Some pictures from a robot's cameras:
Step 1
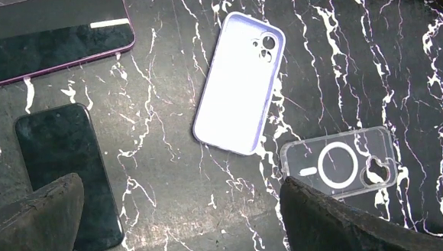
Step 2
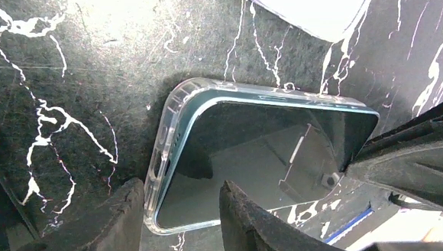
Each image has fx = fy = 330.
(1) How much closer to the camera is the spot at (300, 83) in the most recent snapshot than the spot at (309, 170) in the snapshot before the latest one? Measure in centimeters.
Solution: 21.6
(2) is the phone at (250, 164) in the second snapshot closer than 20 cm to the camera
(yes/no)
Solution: Yes
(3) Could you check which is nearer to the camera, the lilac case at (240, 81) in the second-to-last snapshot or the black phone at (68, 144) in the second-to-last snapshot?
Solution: black phone
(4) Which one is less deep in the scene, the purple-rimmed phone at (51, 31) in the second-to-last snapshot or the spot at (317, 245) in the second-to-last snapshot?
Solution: spot at (317, 245) in the second-to-last snapshot
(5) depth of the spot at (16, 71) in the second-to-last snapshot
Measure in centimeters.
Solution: 29.6
